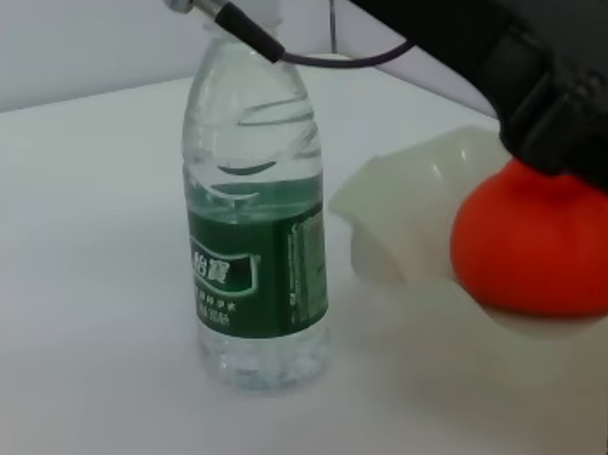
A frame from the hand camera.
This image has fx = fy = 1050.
> Width of the bottle please. Round it. Answer in a sentence.
My estimate is 6 cm.
> Camera-to-bottle range? Round it. Tell me briefly.
Approximately 43 cm.
> Measure the bottle for me, longest side. Round it. Tell me briefly.
Best guess, 15 cm.
